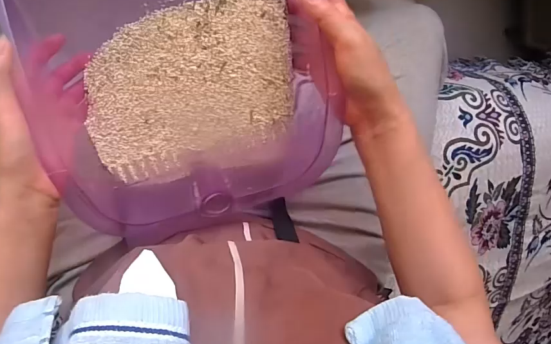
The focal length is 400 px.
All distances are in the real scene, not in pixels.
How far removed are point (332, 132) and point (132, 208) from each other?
0.204 meters

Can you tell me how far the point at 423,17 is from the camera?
45.3cm

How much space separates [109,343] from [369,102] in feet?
0.768

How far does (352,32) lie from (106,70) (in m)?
0.204

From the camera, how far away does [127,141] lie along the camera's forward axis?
0.336m

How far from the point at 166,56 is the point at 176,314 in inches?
8.59

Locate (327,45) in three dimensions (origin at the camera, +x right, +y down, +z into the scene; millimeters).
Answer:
(41, -94, 285)

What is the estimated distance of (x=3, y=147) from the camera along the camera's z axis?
22.7cm

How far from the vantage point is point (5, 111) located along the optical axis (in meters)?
0.225

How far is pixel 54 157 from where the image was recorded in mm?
254

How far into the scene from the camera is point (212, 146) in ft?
1.137

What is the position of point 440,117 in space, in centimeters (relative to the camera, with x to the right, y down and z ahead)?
(23.5, -7.5, 52.3)

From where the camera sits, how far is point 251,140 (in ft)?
1.138

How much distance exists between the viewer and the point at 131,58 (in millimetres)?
310

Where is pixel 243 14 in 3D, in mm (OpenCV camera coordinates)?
(-24, -133, 316)

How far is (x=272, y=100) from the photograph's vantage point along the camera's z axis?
33.9 cm
